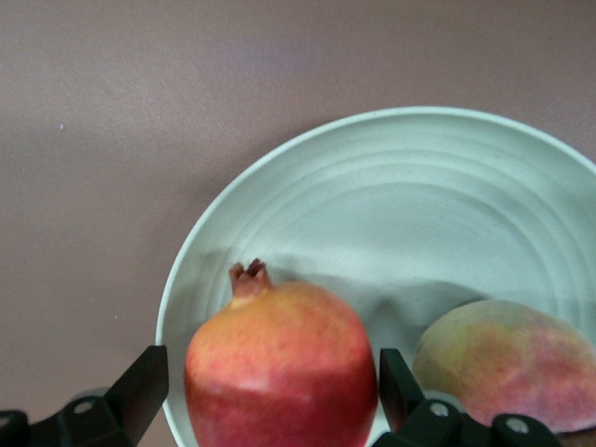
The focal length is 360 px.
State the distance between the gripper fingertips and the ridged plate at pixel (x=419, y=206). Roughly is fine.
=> 10 centimetres
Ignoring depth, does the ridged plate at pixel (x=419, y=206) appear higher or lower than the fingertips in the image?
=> higher
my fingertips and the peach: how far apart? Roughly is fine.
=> 9 centimetres
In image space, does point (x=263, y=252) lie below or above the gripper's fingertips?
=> above
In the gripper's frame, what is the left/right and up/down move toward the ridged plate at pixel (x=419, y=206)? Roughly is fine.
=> right by 7 centimetres, then up by 7 centimetres
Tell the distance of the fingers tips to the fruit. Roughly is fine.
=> 5 centimetres
